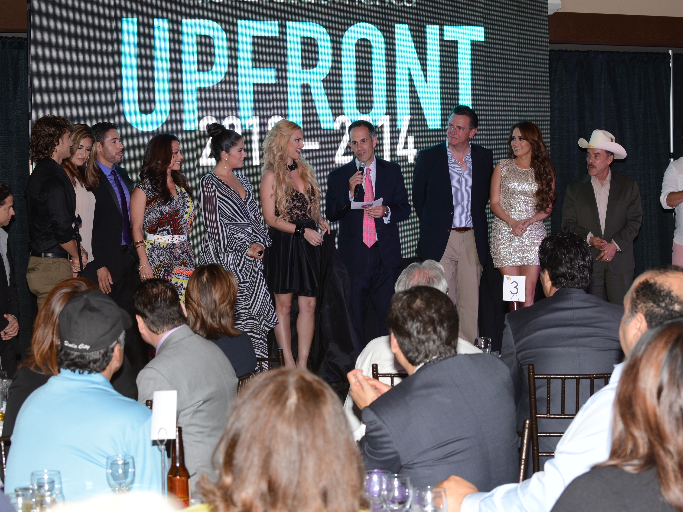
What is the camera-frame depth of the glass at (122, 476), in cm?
517.2
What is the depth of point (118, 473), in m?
5.132
